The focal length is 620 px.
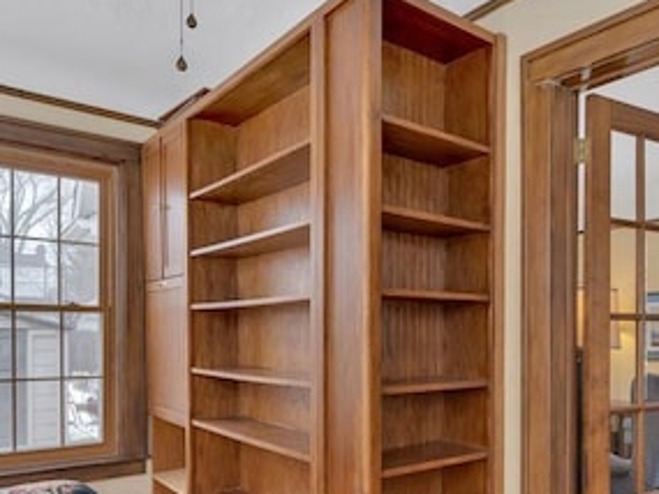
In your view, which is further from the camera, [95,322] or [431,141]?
[95,322]

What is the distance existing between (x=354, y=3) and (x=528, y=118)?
76 centimetres

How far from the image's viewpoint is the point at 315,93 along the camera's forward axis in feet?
7.67

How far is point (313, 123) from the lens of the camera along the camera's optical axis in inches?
91.9

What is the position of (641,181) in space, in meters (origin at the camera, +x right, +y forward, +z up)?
(1.28, 2.40, 0.26)

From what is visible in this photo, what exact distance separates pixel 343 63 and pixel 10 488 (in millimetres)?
2869

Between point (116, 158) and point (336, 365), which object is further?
point (116, 158)

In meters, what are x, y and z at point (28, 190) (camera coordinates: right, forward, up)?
(-1.73, 3.95, 0.30)

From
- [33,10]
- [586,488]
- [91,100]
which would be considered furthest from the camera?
[91,100]

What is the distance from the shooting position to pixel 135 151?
4175mm

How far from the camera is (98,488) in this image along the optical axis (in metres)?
3.80

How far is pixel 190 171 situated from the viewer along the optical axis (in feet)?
11.2

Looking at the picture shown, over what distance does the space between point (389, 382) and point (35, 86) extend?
9.06 ft

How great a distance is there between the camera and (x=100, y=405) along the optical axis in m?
3.99

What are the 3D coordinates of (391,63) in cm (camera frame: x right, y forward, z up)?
(27, 254, 72)

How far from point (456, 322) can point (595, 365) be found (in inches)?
23.5

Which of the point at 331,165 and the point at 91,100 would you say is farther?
the point at 91,100

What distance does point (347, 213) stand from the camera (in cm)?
217

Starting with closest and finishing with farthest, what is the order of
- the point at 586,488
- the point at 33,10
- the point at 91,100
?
the point at 586,488 < the point at 33,10 < the point at 91,100

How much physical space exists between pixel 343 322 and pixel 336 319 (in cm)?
4

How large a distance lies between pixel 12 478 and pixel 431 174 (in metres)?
2.86

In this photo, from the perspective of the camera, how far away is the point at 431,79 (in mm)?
2661

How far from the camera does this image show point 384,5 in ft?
7.46
